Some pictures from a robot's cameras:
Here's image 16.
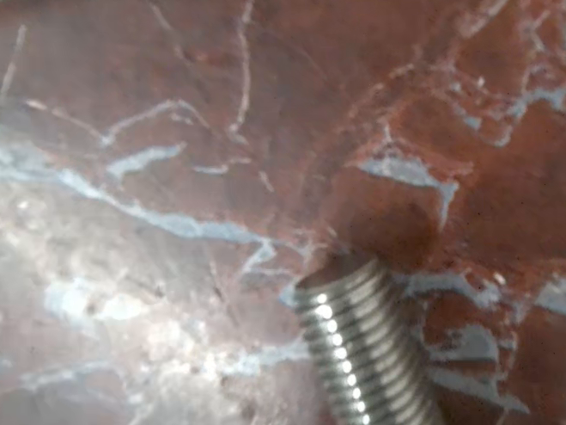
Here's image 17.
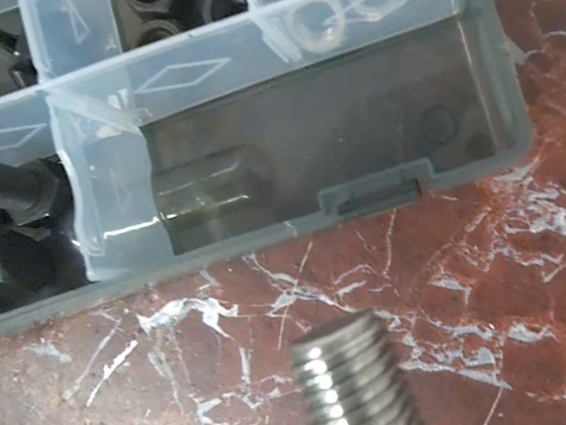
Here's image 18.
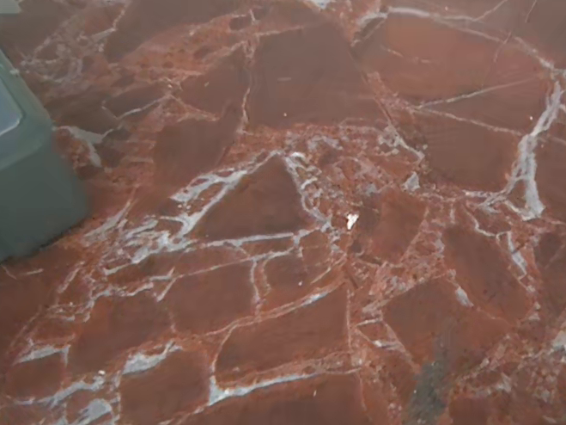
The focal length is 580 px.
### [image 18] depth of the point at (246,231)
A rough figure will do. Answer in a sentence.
The distance between the lens and the point at (246,231) is 9 inches.

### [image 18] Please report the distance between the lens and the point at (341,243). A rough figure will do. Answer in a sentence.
Looking through the camera, the point at (341,243) is about 9 inches away.

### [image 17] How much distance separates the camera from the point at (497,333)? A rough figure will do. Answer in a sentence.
The camera is separated from the point at (497,333) by 9 inches.

